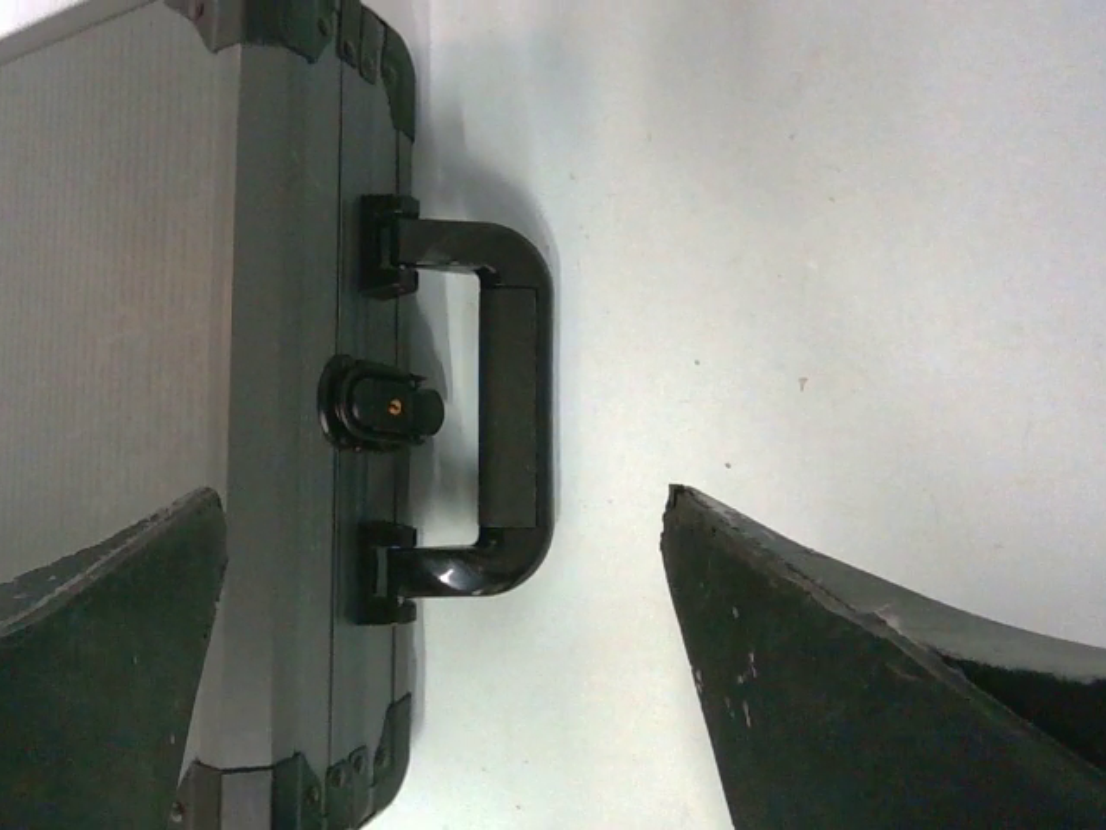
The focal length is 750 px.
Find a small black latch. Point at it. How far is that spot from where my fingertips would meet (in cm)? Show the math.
Where the fingertips would meet: pixel (442, 504), depth ≈ 14.9 cm
Small black latch: pixel (381, 407), depth ≈ 26.1 cm
Ahead = object depth − fingertip depth = 26.1 − 14.9 = 11.2 cm
Right of the fingertips ≈ -2.2 cm
Down from the fingertips ≈ -2.1 cm
Straight-line distance = √(ahead² + right² + down²) = √(11.2² + (-2.2)² + (-2.1)²) = 11.6 cm
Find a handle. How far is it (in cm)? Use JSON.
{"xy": [415, 242], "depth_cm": 26.8}
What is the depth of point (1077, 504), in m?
0.204
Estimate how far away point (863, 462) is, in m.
0.230
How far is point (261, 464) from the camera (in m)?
0.230
